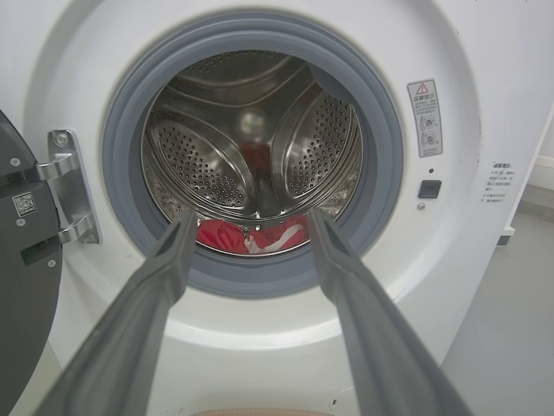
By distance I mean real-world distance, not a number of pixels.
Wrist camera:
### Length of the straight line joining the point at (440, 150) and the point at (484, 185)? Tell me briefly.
~6.3 cm

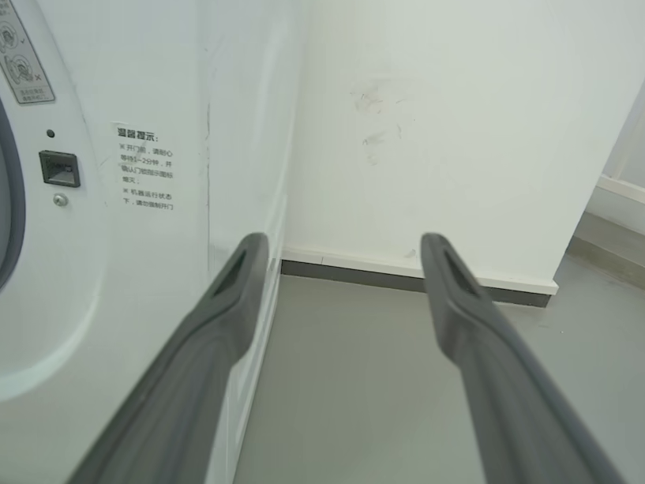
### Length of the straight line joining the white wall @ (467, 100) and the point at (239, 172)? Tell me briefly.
~64.6 cm

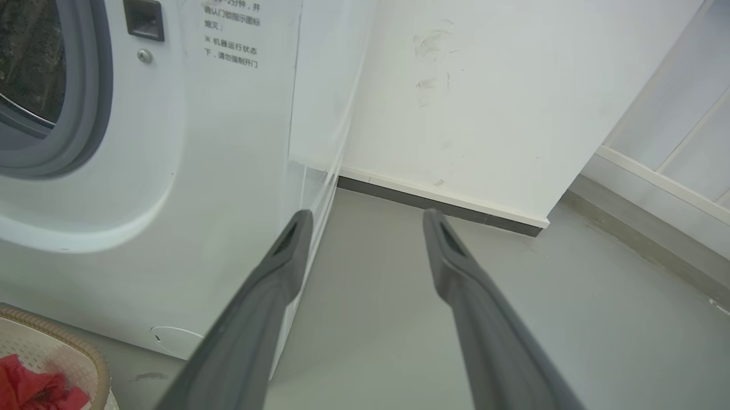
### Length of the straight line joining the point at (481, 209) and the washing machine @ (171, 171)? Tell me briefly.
~87.5 cm

